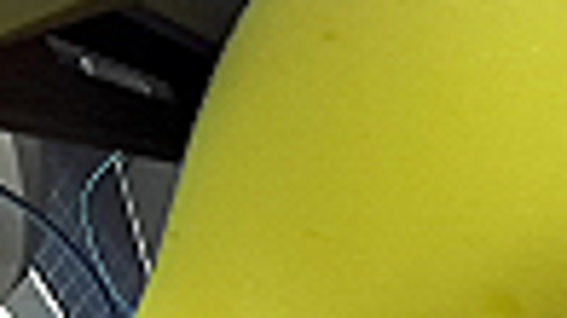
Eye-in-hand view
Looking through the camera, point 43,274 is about 43.2 in away.
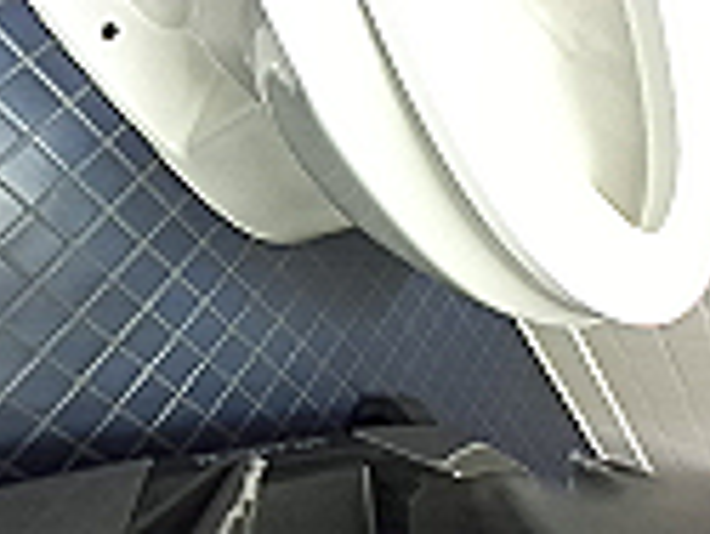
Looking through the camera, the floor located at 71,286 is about 20.2 in away.
